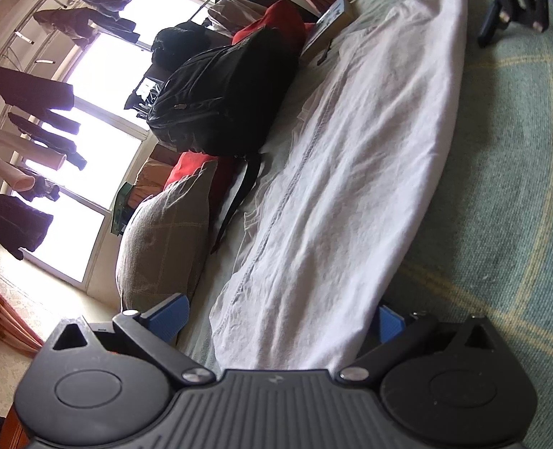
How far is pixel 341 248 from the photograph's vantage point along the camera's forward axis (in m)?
0.173

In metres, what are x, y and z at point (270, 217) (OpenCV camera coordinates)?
(-0.006, -0.008, 0.301)

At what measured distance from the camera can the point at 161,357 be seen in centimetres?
6.5

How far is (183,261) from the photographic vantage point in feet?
1.729

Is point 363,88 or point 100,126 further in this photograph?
point 100,126

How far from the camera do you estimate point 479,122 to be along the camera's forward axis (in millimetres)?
108

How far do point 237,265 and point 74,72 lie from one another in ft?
9.322

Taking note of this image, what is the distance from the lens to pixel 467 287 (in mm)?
88

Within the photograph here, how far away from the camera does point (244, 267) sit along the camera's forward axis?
309 mm

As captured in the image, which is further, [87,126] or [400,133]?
[87,126]

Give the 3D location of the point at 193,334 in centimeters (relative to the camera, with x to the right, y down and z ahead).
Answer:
(-13.4, 17.8, 39.3)

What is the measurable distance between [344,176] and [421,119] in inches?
2.93

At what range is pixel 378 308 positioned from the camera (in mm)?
116

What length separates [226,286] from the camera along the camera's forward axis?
1.118ft

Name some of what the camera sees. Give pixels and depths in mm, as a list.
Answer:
- black backpack (221, 95): 464 mm
- long white garment (350, 170): 195 mm
- beige pillow (167, 242): 536 mm
- box (329, 23): 514 mm
- green bedspread (501, 206): 85 mm

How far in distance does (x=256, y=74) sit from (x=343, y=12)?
265 mm

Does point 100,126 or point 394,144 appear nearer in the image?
point 394,144

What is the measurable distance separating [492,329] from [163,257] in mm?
563
